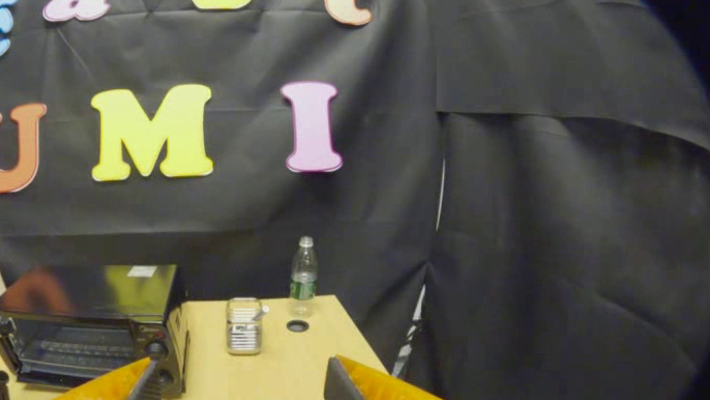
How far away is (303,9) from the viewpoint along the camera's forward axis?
3.109 feet

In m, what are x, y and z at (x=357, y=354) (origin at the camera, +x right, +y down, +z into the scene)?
(0.028, 0.378, 0.662)

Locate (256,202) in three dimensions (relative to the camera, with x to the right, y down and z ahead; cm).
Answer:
(-28.5, 0.7, 92.8)

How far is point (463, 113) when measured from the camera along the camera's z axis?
3.553 ft

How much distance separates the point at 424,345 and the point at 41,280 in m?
1.276

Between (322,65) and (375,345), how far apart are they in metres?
1.160

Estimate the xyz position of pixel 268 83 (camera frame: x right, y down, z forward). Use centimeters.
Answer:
(-23.5, -40.7, 93.1)

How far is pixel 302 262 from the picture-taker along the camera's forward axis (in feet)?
2.592

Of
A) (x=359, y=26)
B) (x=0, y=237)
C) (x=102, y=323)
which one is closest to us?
(x=102, y=323)

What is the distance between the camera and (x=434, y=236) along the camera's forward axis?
1214 millimetres

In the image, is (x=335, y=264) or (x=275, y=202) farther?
(x=335, y=264)

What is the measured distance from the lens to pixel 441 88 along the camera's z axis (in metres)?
1.148

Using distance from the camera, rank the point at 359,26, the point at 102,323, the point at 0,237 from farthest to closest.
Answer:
1. the point at 359,26
2. the point at 0,237
3. the point at 102,323

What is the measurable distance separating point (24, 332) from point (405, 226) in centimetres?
114.4

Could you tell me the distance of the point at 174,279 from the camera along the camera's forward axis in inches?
20.92

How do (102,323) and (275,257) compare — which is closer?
(102,323)

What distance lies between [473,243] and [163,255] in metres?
0.979

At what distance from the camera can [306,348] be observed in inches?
26.08

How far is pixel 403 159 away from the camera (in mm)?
1137

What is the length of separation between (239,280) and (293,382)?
1.568 ft

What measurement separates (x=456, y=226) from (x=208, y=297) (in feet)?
2.835

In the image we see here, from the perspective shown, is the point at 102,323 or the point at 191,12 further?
the point at 191,12

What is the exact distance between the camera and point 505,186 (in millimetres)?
945
